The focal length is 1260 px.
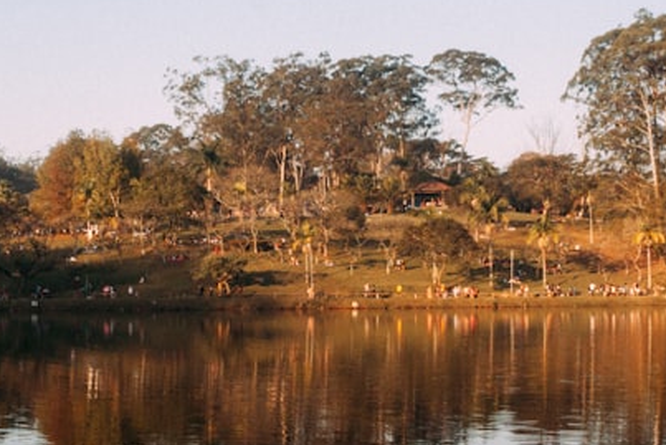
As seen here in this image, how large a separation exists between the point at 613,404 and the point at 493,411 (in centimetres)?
332

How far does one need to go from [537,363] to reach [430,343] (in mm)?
9764

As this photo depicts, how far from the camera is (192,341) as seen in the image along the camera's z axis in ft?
179

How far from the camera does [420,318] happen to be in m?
71.2

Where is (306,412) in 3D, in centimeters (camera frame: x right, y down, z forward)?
(-63, 456, 2990)

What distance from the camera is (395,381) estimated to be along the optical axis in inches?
1460

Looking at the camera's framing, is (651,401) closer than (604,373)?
Yes

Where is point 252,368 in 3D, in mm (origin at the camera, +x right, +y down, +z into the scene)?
(-2677, 4844, 41533)

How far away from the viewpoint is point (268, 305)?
260 feet

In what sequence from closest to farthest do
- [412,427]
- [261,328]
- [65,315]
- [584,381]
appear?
[412,427] → [584,381] → [261,328] → [65,315]

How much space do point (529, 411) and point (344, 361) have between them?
14358 mm

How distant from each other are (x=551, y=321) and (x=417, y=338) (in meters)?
14.3

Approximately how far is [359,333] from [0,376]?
2205cm

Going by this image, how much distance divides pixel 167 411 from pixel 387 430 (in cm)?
637

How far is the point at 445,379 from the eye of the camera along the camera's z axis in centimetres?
3749

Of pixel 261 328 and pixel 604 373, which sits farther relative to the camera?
pixel 261 328

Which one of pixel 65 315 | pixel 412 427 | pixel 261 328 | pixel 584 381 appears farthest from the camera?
pixel 65 315

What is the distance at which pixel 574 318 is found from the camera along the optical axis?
7026 cm

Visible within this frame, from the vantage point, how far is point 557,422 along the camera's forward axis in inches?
1107

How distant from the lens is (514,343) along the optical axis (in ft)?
171

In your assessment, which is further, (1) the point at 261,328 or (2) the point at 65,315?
(2) the point at 65,315

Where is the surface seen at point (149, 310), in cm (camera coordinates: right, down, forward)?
(-1149, 555, 7882)

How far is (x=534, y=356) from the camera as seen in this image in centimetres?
4555
